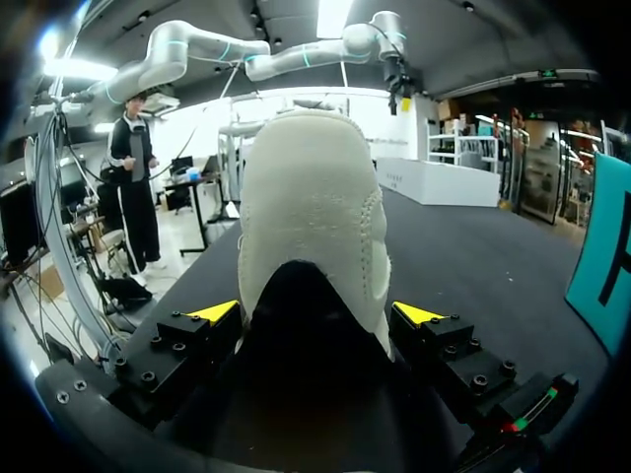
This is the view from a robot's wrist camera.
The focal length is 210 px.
**Estimate depth: the spot at pixel x=138, y=211. Use m.**
Looks like 1.30 m.

**How far does the spot at pixel x=195, y=141 sit from the spot at pixel x=346, y=244? Use m.**
About 5.36 m, straight-line.

**7.9 m: is the spot at pixel x=305, y=79 farther than that from the camera? Answer yes or no.**
no

**Distance of the spot at pixel x=200, y=223 from the lens? Use m.**
I'd say 1.76 m.

**Which is further off, the spot at pixel x=451, y=224 or the spot at pixel x=346, y=244?**
I'd go with the spot at pixel x=451, y=224.

